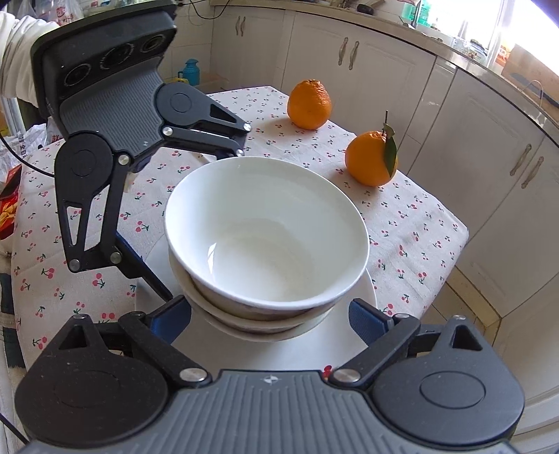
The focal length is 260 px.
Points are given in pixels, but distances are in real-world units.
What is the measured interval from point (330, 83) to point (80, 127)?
1.196 metres

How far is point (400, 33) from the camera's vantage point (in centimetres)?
63.0

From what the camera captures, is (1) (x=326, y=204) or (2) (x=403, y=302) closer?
(1) (x=326, y=204)

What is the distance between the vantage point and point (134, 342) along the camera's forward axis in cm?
7.1

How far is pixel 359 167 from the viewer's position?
1.137 ft

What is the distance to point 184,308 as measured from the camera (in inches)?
4.79

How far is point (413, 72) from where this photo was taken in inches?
28.13

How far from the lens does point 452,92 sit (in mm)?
636

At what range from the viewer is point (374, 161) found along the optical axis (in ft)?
1.067

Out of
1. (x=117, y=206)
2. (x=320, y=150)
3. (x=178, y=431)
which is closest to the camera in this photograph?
(x=178, y=431)

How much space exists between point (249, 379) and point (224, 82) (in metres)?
2.042

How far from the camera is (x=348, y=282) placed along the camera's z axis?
0.114m

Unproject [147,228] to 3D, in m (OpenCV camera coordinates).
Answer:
(-0.133, -0.012, 0.258)

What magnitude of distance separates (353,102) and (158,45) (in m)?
1.092

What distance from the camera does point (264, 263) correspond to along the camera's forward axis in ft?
0.482

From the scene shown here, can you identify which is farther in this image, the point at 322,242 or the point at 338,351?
the point at 338,351

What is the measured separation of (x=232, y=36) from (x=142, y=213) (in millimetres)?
1737

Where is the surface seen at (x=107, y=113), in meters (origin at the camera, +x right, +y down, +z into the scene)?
(-0.109, -0.084, 0.134)

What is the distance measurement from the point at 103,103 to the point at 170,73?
1.940m

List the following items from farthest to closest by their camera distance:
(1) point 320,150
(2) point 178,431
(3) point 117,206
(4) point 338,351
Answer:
1. (1) point 320,150
2. (4) point 338,351
3. (3) point 117,206
4. (2) point 178,431

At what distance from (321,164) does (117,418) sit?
0.395 m

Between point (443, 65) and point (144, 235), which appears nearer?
point (144, 235)

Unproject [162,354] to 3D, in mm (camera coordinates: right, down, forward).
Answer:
(-31, 33, 64)
